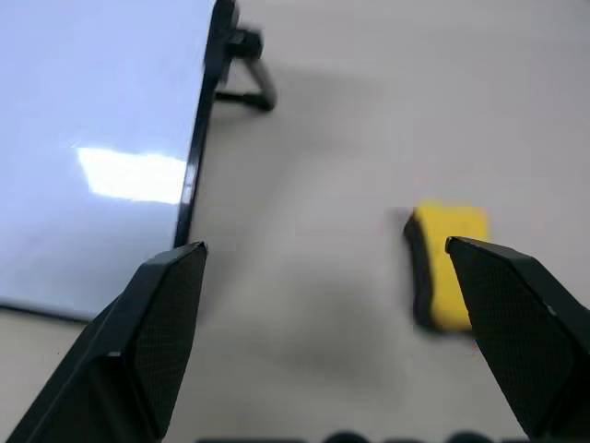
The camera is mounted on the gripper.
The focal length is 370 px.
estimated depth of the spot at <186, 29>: 167 millimeters
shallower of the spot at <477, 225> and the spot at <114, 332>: The spot at <114, 332>
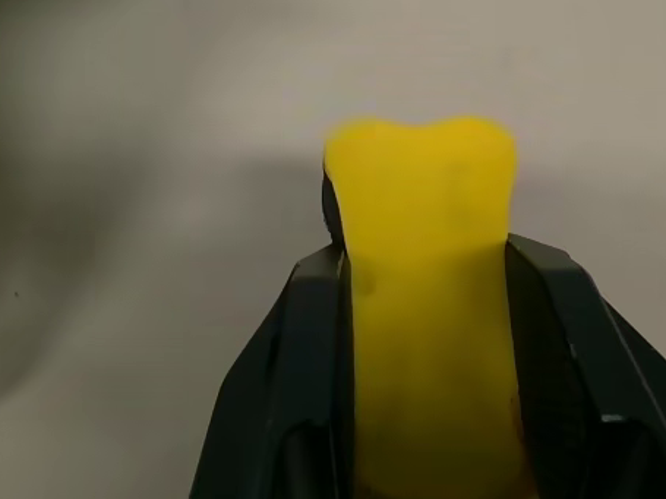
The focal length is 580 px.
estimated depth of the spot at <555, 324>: 70 millimeters
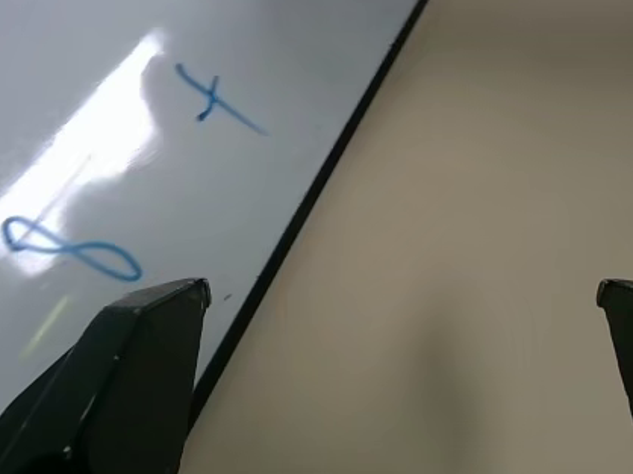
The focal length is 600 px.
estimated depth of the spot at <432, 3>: 274 millimeters
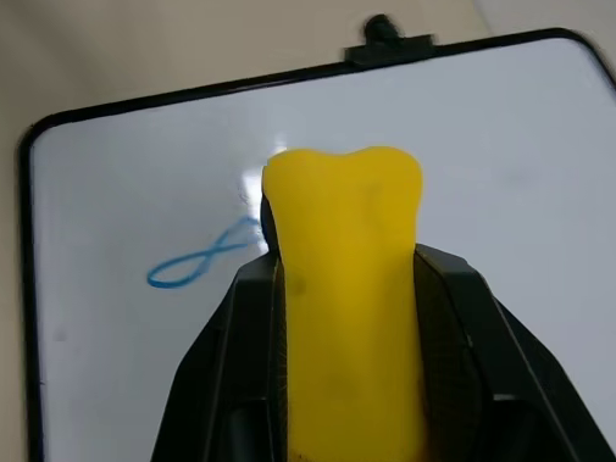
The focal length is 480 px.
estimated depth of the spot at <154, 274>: 137 millimeters
